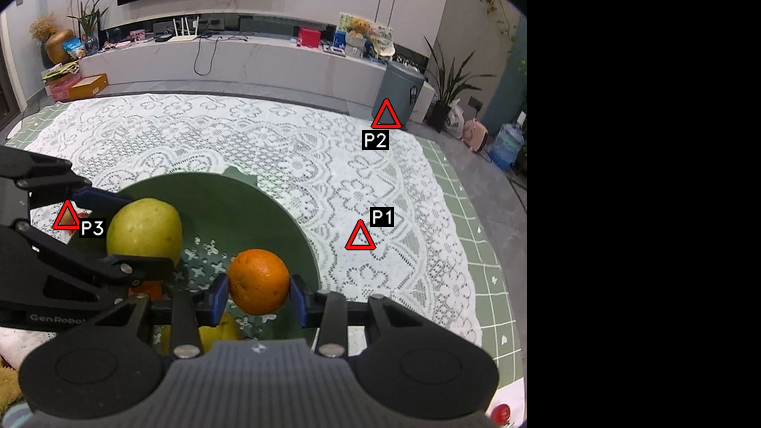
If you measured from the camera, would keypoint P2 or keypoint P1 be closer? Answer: Keypoint P1.
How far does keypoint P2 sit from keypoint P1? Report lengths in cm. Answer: 137.7 cm.
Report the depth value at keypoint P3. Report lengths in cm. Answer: 24.0 cm.
